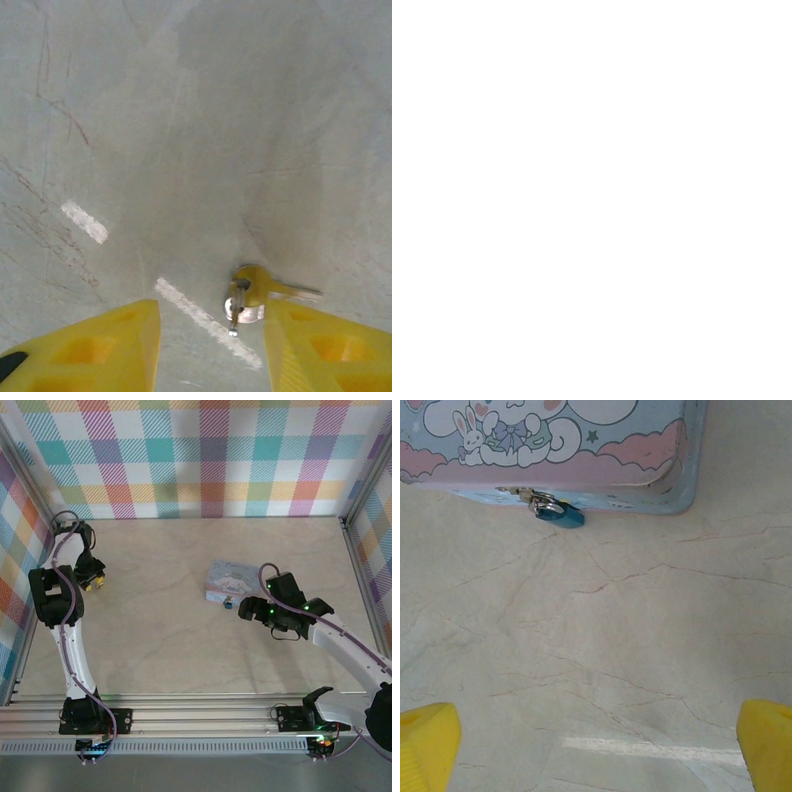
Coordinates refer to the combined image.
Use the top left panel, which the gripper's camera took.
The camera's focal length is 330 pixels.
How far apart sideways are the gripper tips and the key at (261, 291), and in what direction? Maybe 16 millimetres right.
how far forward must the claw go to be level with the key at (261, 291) Around 12 millimetres forward.
